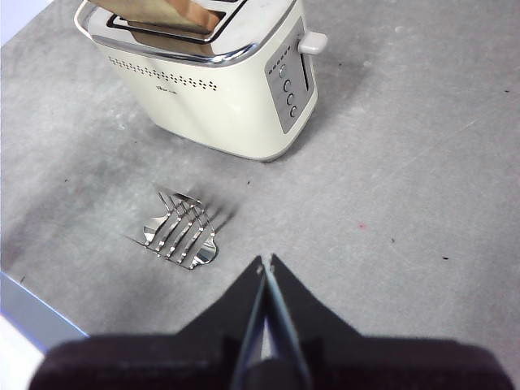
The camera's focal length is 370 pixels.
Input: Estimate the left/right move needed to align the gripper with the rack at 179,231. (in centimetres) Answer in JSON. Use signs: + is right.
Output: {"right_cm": -11.2}
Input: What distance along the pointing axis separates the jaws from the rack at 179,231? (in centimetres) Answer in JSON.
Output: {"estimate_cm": 32.0}
